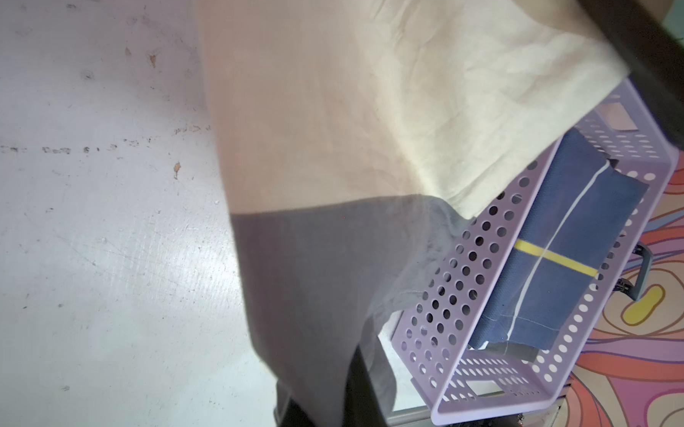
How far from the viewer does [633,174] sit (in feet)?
1.128

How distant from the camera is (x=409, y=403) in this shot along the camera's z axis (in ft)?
1.180

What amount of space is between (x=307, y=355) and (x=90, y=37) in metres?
0.192

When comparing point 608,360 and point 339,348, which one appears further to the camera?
point 608,360

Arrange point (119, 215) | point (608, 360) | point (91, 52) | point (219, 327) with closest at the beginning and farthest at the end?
point (91, 52)
point (119, 215)
point (219, 327)
point (608, 360)

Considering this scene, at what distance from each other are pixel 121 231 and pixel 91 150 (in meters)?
0.050

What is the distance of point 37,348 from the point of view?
6.40 inches

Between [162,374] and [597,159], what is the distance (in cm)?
44.2

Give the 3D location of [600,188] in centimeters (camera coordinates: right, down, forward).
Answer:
(27.2, -2.5, 28.0)

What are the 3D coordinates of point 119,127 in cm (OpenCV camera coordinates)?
(-13.6, -4.9, 15.0)

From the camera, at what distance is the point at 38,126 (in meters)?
0.135

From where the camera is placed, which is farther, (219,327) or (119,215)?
(219,327)

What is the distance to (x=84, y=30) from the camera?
13.3 centimetres

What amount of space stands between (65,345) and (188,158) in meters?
0.146

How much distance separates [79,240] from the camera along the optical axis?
0.515 ft

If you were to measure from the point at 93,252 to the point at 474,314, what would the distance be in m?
0.298

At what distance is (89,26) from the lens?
133mm

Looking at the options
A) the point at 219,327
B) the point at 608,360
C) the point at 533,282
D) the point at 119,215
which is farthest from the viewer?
the point at 608,360

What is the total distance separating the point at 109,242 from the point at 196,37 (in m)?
0.136

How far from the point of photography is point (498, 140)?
13.2cm

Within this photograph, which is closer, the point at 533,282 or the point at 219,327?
the point at 219,327

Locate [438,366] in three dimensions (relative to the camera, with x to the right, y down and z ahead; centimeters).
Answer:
(9.5, 14.2, 26.0)

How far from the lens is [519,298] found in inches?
11.29
